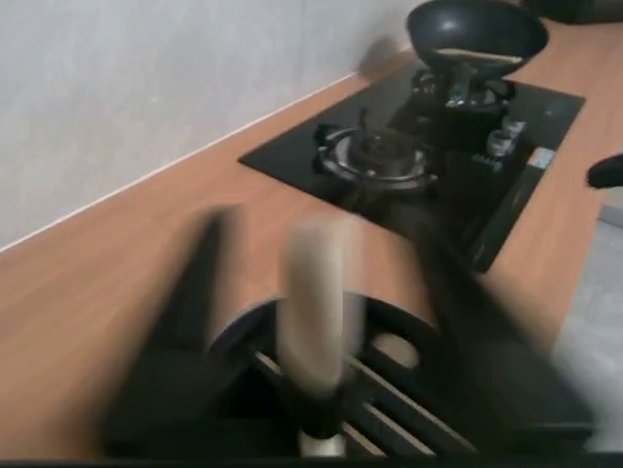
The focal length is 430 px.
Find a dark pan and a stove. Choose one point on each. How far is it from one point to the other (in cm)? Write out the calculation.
Dark pan: pixel (477, 24), depth ≈ 94.5 cm
Stove: pixel (457, 160), depth ≈ 72.4 cm
Gap across the image ≈ 36.8 cm
Depth gap = 94.5 − 72.4 = 22.1 cm
Total distance = √(gap across the image² + depth gap²) = √(36.8² + 22.1²) = 42.9 cm
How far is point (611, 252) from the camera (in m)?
1.687
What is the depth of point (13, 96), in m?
0.489
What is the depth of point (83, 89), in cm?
55.3
